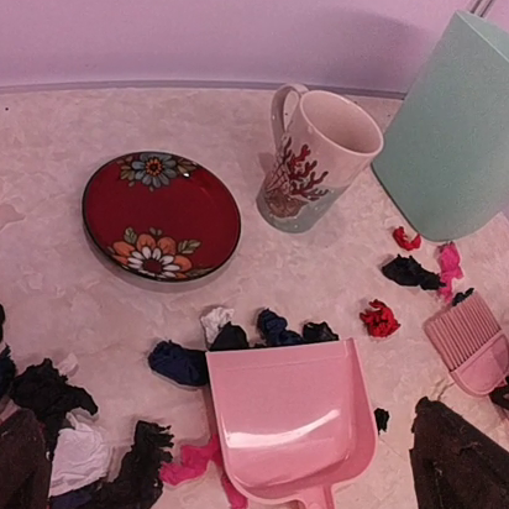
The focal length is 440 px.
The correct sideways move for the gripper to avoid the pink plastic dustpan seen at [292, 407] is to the left.
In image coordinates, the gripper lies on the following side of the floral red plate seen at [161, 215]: right.
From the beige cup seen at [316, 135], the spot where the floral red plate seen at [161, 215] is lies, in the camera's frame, 146mm to the left, 71mm down and 55mm forward.
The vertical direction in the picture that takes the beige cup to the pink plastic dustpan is down.
